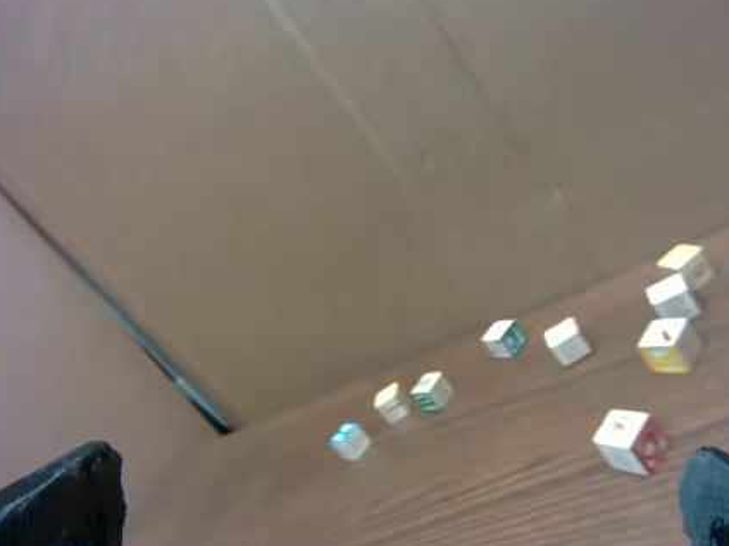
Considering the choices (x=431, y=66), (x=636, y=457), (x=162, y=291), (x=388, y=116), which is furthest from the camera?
(x=162, y=291)

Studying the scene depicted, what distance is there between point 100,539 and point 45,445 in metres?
1.03

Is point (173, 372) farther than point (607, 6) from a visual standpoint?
Yes

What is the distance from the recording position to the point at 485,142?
588mm

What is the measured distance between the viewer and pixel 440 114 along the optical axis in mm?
593

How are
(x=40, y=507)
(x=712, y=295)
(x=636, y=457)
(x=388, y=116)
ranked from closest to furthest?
1. (x=40, y=507)
2. (x=636, y=457)
3. (x=712, y=295)
4. (x=388, y=116)

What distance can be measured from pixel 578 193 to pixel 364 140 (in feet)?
0.81

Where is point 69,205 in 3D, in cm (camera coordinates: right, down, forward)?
(-49.2, -11.3, 98.2)

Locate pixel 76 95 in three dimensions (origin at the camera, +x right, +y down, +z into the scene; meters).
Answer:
(-0.406, -0.252, 0.827)

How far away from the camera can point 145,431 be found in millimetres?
1095

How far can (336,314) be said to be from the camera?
0.83m

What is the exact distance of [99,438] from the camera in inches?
40.43

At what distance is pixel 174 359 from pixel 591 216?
2.736 ft

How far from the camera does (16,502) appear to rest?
0.249 ft

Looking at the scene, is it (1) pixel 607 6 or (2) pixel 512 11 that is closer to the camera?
(1) pixel 607 6

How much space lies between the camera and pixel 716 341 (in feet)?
1.33

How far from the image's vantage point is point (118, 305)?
3.560ft

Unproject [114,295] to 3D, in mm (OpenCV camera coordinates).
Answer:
(-455, 41, 1069)

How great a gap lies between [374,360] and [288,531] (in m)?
0.29

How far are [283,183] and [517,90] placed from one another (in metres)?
0.33

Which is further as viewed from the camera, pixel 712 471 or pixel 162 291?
pixel 162 291

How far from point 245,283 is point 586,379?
0.56 m

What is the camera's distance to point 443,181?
0.63 meters
